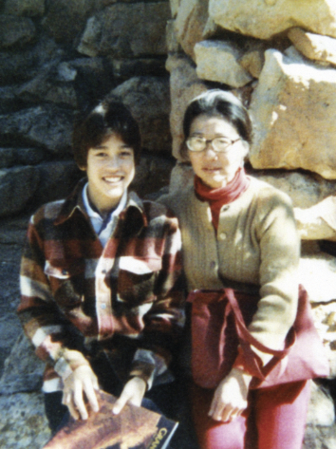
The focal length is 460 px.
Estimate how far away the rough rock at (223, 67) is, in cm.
217.8
